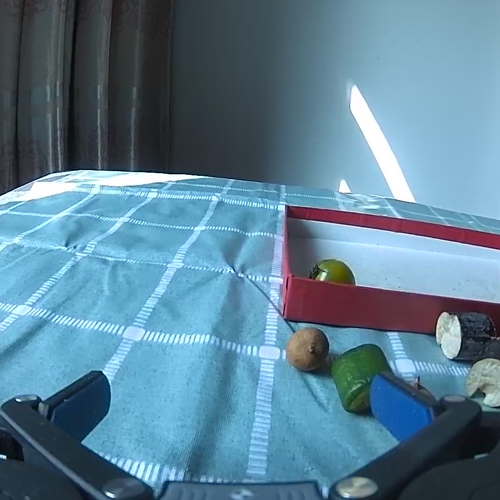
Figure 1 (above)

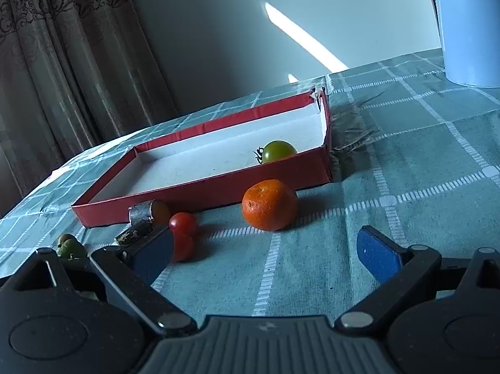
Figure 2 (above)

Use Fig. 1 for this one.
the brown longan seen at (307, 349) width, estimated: 2.5 cm
